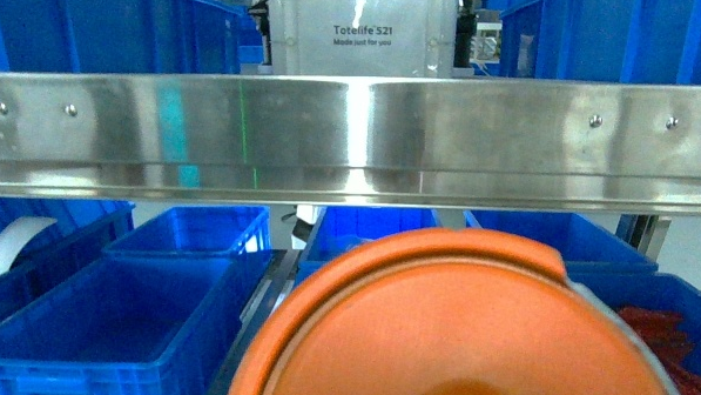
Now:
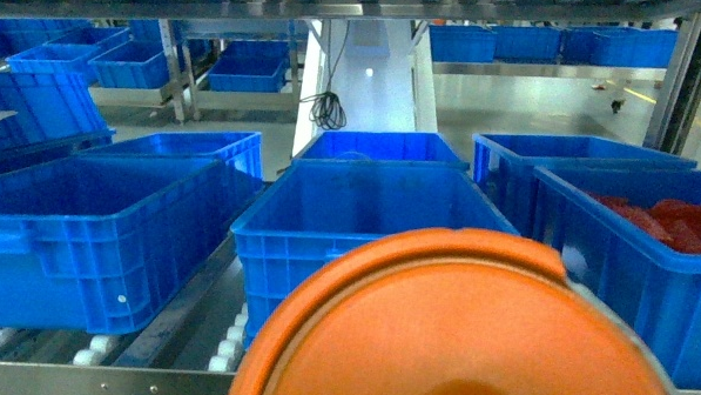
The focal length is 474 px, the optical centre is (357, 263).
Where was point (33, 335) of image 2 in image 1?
out of view
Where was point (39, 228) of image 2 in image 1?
[95, 373]
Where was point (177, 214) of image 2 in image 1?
[203, 331]
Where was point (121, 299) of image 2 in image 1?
out of view
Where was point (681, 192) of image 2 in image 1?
[644, 292]
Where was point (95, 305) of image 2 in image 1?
out of view
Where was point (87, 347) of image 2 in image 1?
out of view
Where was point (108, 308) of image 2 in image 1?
out of view
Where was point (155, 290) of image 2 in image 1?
out of view
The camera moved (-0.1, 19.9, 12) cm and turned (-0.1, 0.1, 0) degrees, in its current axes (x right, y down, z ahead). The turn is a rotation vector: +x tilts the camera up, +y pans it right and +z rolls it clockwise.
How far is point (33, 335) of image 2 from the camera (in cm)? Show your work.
In image 1: out of view, so can't triangulate
Estimated depth ≈ 65.8 cm
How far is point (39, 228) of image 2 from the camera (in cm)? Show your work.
In image 1: (95, 373)
Lens distortion: small
With the camera's turn undone = (95, 373) rotated by (0.1, -0.1, 0) degrees = (94, 372)
Disparity in y = 372 − 228 = 144 px
Pixels from centre = 372 − 263 = 109 px
Depth = (focal length × move down − pixels from centre × move ahead) ÷ disparity = (474 × 19.9 − 109 × 12) ÷ 144 = (9432.6 − 1308) ÷ 144 = 8124.6 ÷ 144 = 56.4 cm
